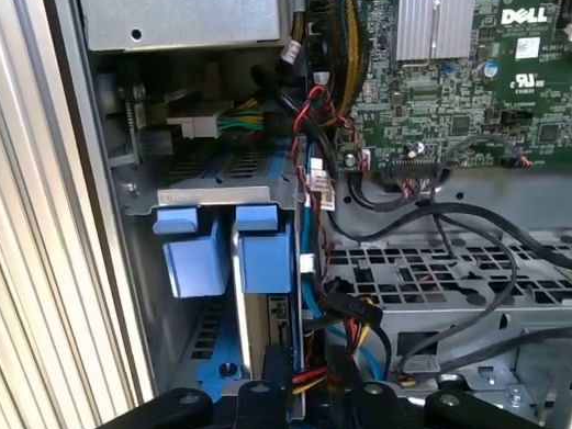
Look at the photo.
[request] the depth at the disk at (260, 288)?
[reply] approximately 184mm
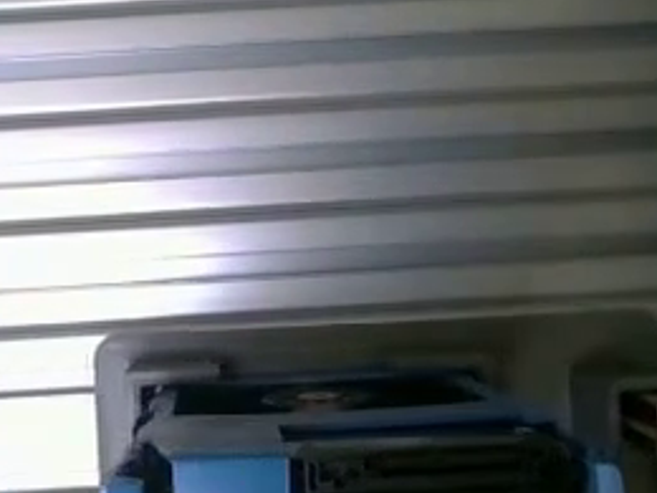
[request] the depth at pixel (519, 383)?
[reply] approximately 388mm
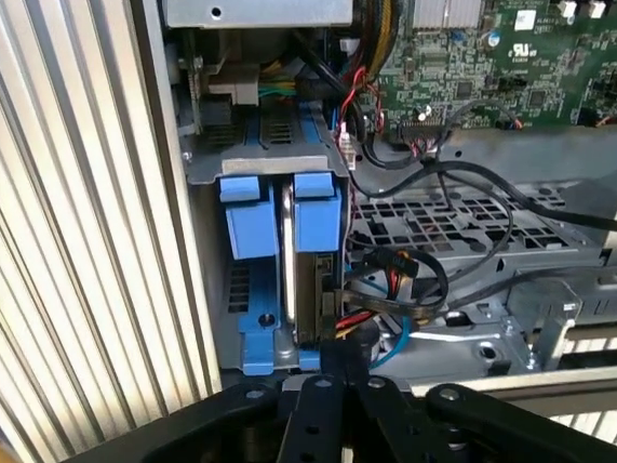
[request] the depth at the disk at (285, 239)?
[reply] approximately 204mm
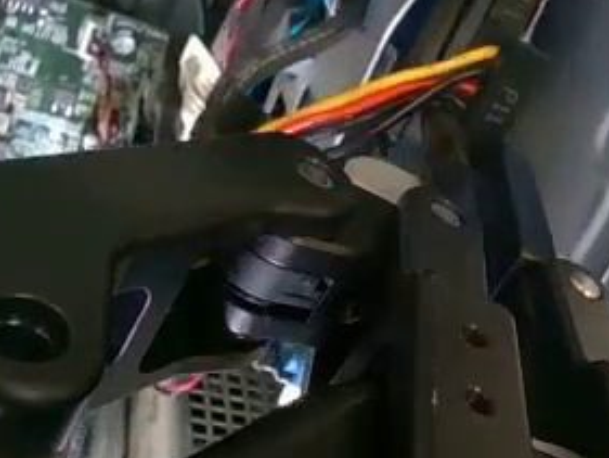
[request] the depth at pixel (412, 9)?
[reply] approximately 163mm
